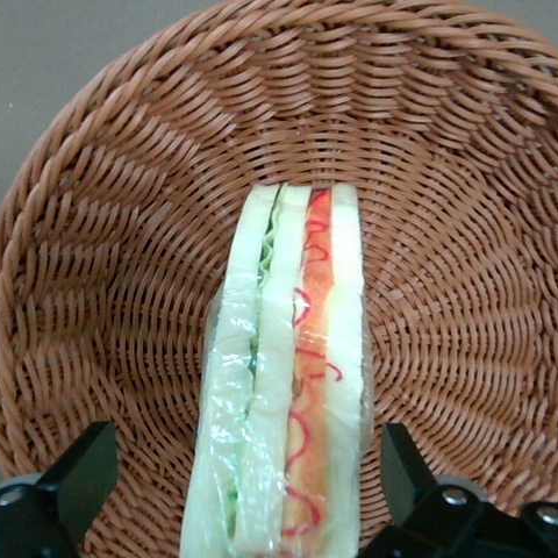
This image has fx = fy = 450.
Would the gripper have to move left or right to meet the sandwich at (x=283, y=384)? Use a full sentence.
To bring the tool in line with the sandwich at (x=283, y=384), nudge it right.

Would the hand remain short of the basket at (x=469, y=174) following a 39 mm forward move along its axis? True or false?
true

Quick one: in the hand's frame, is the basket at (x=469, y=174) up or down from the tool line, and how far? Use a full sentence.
The gripper's vertical error to the basket at (x=469, y=174), expressed in its own frame, is 95 mm up.

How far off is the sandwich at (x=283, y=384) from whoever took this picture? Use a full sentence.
The sandwich at (x=283, y=384) has a depth from the camera of 142 mm.

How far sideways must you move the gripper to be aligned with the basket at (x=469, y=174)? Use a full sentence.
The TCP must translate sideways to align with the basket at (x=469, y=174), by 100 mm to the right.

